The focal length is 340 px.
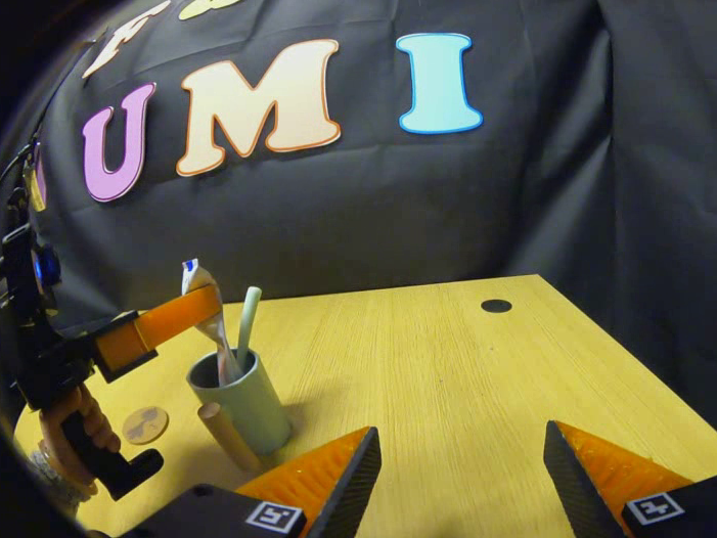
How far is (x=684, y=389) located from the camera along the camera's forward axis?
37.1 centimetres

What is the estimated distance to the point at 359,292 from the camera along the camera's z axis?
71.2 centimetres

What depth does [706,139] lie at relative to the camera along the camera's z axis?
0.918ft

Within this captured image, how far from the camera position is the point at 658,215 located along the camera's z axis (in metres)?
0.436

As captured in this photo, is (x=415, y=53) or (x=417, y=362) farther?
(x=415, y=53)

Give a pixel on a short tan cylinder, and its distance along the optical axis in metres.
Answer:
(226, 437), 0.236 metres

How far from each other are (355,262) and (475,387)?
0.420 metres

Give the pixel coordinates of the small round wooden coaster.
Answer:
[144, 424]

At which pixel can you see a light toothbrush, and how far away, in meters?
[249,320], 0.319 meters

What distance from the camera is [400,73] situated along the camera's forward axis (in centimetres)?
56.7

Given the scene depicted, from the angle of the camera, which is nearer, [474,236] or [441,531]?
[441,531]

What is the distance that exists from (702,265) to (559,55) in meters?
0.596

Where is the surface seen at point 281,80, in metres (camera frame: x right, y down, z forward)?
(-0.202, -0.449, 0.584)

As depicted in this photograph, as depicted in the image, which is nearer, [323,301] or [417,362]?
[417,362]

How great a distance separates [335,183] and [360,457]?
0.602 m

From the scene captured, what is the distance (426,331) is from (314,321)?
0.215 m

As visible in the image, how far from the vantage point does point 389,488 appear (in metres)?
0.222

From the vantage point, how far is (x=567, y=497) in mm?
76

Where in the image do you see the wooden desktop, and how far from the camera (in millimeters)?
(459, 375), 365 millimeters

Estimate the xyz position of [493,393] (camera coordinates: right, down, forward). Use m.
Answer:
(0.143, 0.158, 0.316)

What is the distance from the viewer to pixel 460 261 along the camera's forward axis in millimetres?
668

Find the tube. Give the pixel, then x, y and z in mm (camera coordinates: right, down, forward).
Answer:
[225,361], at (-131, 92, 282)
